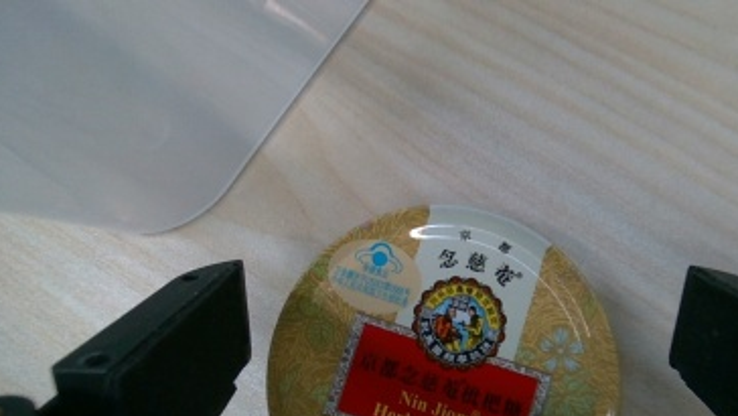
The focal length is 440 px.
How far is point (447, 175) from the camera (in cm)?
11.6
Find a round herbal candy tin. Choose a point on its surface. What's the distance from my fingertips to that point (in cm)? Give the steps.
Where the fingertips would meet: pixel (449, 269), depth: about 11.2 cm
Round herbal candy tin: pixel (443, 376), depth: about 8.7 cm
Forward = object depth - fingertip depth = 8.7 - 11.2 = -2.5 cm
Right of the fingertips: about -0.3 cm
Down from the fingertips: about 2.0 cm
Straight-line distance = sqrt(forward^2 + right^2 + down^2) = sqrt((-2.5)^2 + (-0.3)^2 + 2.0^2) = 3.2 cm
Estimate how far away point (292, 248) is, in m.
0.115
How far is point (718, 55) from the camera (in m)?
0.117
